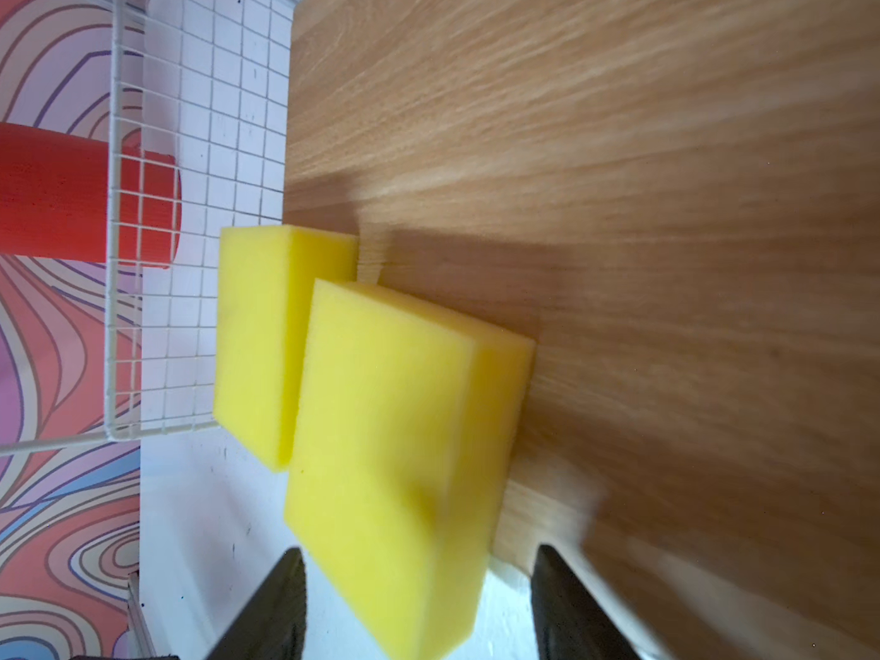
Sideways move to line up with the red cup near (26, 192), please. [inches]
Left: 11.4 in.
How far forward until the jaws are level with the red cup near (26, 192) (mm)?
275 mm.
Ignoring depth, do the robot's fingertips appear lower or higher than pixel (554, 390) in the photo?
Lower.
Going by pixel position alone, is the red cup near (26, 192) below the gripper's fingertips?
No.
